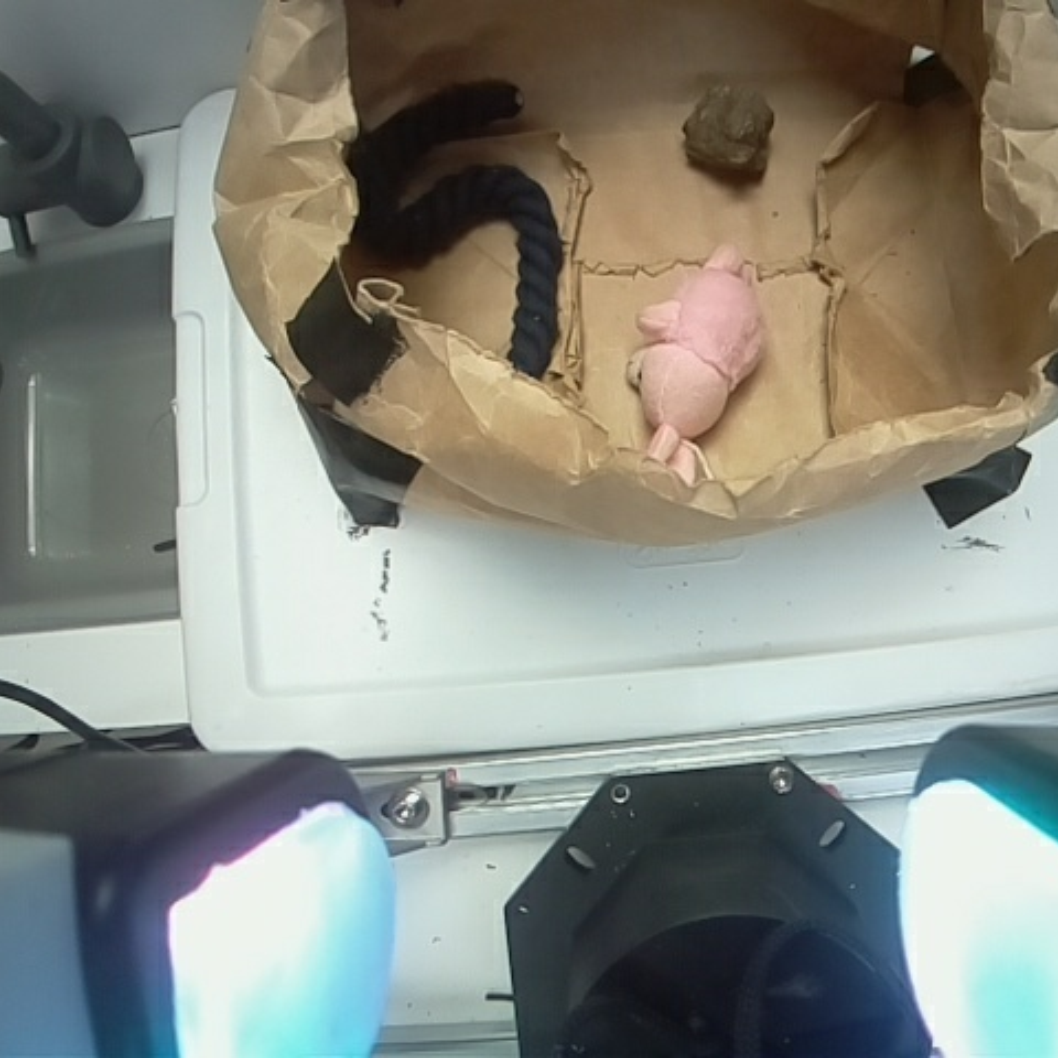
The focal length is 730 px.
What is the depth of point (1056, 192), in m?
0.195
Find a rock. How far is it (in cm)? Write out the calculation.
Location: (728, 128)
Edge pixels: (684, 124), (771, 138)
Span in the image = sqrt((771 - 684)**2 + (138 - 124)**2) = 88 px
True span ~ 3.5 cm
Distance from the camera = focal length * true span / span in the image = 730 * 3.5 / 88 = 29.0 cm
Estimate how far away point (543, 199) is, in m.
0.286
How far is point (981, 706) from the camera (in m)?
0.280
